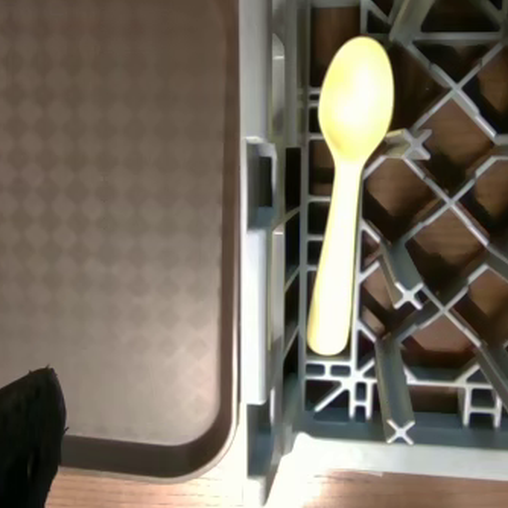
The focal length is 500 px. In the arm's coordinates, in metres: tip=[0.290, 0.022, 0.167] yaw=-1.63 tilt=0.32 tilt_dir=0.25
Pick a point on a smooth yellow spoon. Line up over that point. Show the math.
Smooth yellow spoon: pixel (344, 189)
Where the gripper would land: (323, 264)
Error right in the picture: about 0.010 m
Error up in the picture: about 0.038 m
Picture right, in the arm's axes = (cos(yaw), sin(yaw)) = (cos(-1.63), sin(-1.63)) = (-0.059, -0.998)
Picture up, in the arm's axes = (-sin(yaw), cos(yaw)) = (0.998, -0.059)
Move = error right * picture right + error up * picture up = 0.010 * (-0.059, -0.998) + 0.038 * (0.998, -0.059) = (0.037, -0.012) m
Goal = tip + move = (0.290, 0.022) + (0.037, -0.012) = (0.327, 0.010) m
Distance to move = sqrt(0.037^2 + (-0.012)^2) = 0.039 m
Lined up already (within 0.02 m)? 0.039 >= 0.02, so no
